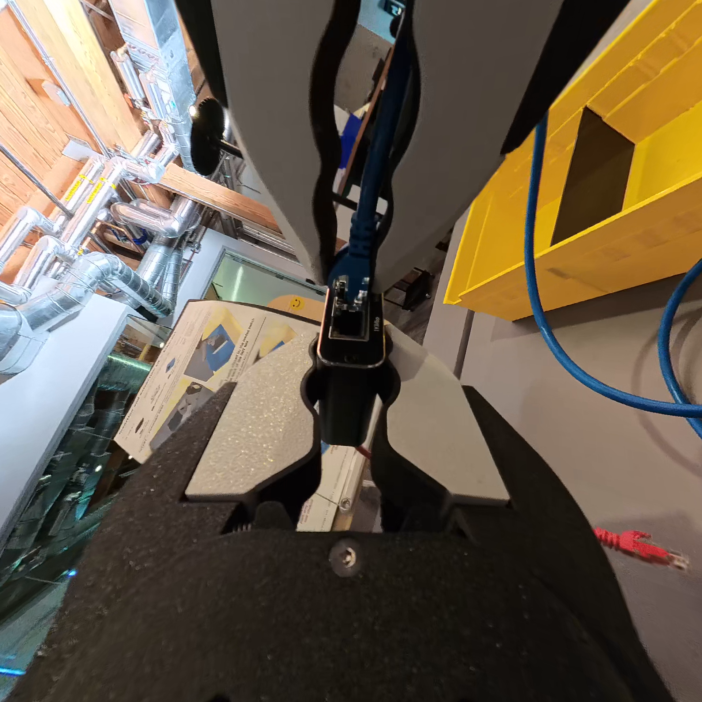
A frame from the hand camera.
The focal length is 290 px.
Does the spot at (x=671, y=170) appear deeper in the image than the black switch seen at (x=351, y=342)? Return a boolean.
true
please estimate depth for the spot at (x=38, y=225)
about 2.17 meters
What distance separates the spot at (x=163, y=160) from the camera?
about 2.57 meters
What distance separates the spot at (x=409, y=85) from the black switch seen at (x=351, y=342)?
about 0.07 meters
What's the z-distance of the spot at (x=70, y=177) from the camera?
about 2.61 meters
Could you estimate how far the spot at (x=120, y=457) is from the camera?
about 4.72 meters
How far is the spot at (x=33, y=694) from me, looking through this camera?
about 0.04 meters
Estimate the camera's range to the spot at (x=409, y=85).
about 0.08 meters
